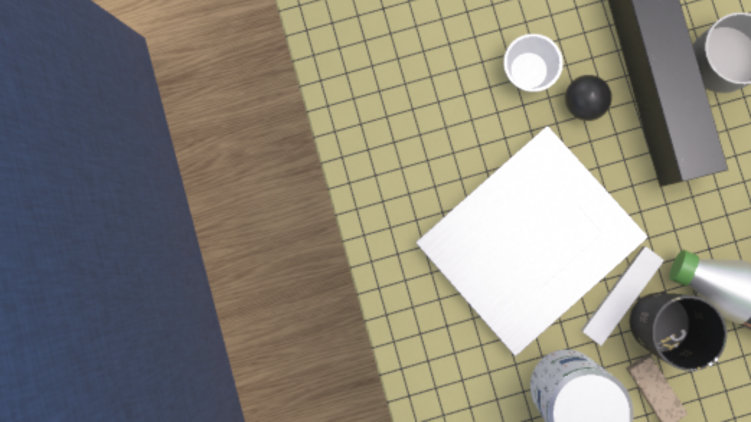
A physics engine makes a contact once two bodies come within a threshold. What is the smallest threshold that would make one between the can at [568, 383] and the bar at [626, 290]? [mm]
15 millimetres
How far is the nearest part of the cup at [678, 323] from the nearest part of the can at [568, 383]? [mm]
40 millimetres
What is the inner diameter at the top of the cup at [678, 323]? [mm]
57 millimetres
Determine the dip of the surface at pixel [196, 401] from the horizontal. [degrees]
90°
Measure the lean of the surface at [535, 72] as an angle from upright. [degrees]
89°
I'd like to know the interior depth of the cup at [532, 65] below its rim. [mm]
34 millimetres
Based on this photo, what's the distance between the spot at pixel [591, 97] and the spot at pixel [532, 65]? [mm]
73 millimetres
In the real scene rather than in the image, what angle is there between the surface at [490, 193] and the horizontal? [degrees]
0°
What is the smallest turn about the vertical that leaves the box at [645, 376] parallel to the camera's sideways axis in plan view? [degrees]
58°
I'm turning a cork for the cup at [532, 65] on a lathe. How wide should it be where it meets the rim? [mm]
49 millimetres
